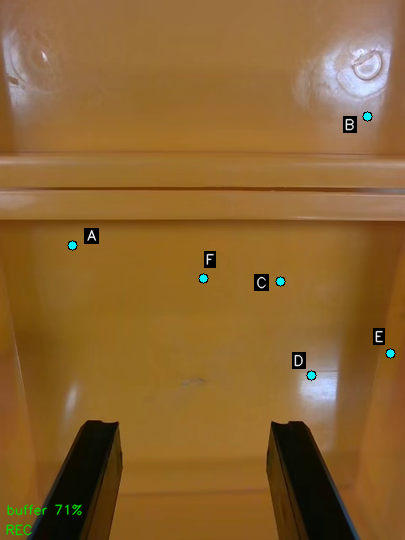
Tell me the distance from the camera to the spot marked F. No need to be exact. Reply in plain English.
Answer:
The depth is 0.25 metres.
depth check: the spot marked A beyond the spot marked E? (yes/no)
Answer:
no
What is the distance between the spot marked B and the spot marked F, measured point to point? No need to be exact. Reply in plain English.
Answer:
Around 0.16 metres.
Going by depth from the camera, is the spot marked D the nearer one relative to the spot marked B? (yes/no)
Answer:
no
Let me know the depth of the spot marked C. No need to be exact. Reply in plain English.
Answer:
It's roughly 0.26 metres from the lens.
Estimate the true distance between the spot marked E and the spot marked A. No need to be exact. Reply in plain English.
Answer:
Best guess: 0.27 metres.
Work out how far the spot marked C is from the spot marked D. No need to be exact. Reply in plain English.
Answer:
0.09 metres
